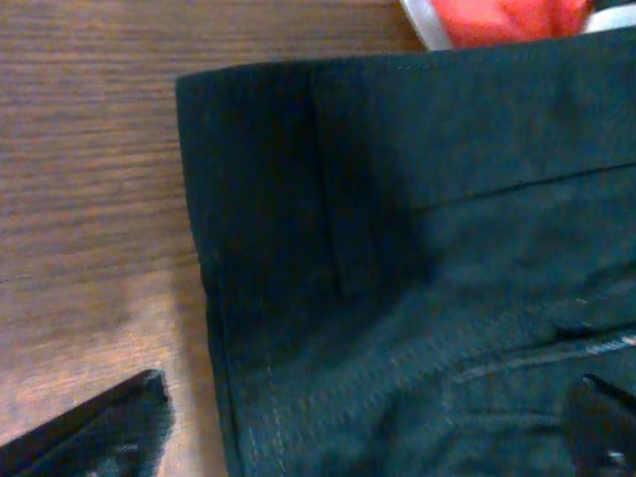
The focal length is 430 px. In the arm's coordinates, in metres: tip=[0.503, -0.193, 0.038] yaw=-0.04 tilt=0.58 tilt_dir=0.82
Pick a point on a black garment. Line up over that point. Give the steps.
Black garment: pixel (493, 219)
Spot straight below the gripper: (316, 350)
Error right in the image ≈ 0.063 m
Error up in the image ≈ 0.041 m
Image right, in the arm's axes = (cos(yaw), sin(yaw)) = (cos(-0.04), sin(-0.04)) = (0.999, -0.040)
Image up, in the arm's axes = (-sin(yaw), cos(yaw)) = (0.040, 0.999)
Move = error right × image right + error up × image up = 0.063 × (0.999, -0.040) + 0.041 × (0.040, 0.999) = (0.065, 0.038) m
Target = tip + move = (0.503, -0.193) + (0.065, 0.038) = (0.568, -0.155) m
Distance to move = √(0.065² + 0.038²) = 0.075 m
Lined up before the move (within 0.02 m)? 0.075 ≥ 0.02, so no
